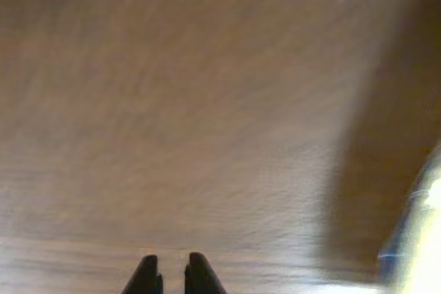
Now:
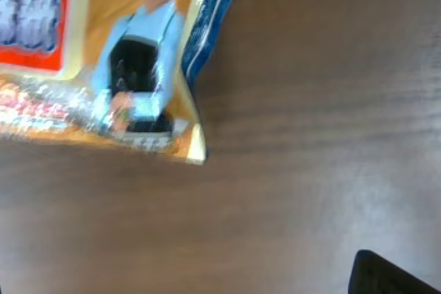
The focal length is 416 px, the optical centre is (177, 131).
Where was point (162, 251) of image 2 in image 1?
out of view
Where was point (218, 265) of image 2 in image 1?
out of view
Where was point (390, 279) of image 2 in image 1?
on the gripper
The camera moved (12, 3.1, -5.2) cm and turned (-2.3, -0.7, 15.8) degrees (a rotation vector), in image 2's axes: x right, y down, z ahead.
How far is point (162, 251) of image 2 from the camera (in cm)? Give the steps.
Same point in image 1: out of view, so can't triangulate
Depth ≈ 25.4 cm
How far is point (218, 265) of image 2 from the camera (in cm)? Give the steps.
Same point in image 1: out of view, so can't triangulate
Depth ≈ 26.0 cm
